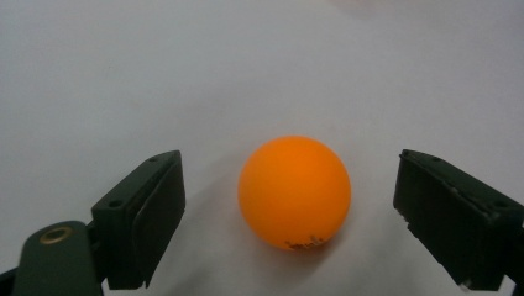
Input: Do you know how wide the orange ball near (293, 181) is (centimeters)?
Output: about 3.7 centimeters
